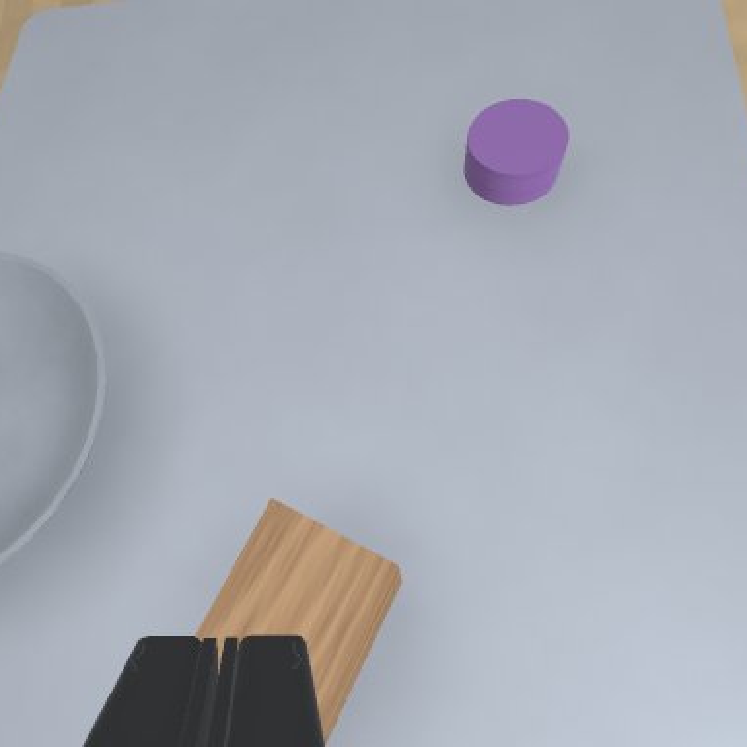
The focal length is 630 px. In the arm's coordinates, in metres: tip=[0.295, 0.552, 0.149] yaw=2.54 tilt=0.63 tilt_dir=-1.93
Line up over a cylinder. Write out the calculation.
Cylinder: pixel (514, 152)
Where the gripper would land if lowered vertically: (319, 663)
Offset right in the picture ≈ 0.084 m
Offset up in the picture ≈ 0.197 m
Picture right, in the arm's axes = (cos(yaw), sin(yaw)) = (cos(2.54), sin(2.54)) = (-0.824, 0.566)
Picture up, in the arm's axes = (-sin(yaw), cos(yaw)) = (-0.566, -0.824)
Move = offset right * picture right + offset up * picture up = 0.084 * (-0.824, 0.566) + 0.197 * (-0.566, -0.824) = (-0.181, -0.115) m
New position = tip + move = (0.295, 0.552) + (-0.181, -0.115) = (0.114, 0.437) m
Distance to move = sqrt((-0.181)^2 + (-0.115)^2) = 0.214 m
Lined up before moving (within 0.02 m)? 0.214 >= 0.02, so no
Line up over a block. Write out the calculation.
Block: pixel (308, 600)
Where the gripper would land if lowered vertically: (319, 663)
Offset right in the picture ≈ -0.003 m
Offset up in the picture ≈ 0.016 m
Picture right, in the arm's axes = (cos(yaw), sin(yaw)) = (cos(2.54), sin(2.54)) = (-0.824, 0.566)
Picture up, in the arm's axes = (-sin(yaw), cos(yaw)) = (-0.566, -0.824)
Move = offset right * picture right + offset up * picture up = -0.003 * (-0.824, 0.566) + 0.016 * (-0.566, -0.824) = (-0.007, -0.015) m
New position = tip + move = (0.295, 0.552) + (-0.007, -0.015) = (0.288, 0.537) m
Distance to move = sqrt((-0.007)^2 + (-0.015)^2) = 0.017 m
Lined up before moving (within 0.02 m)? 0.017 < 0.02, so yes
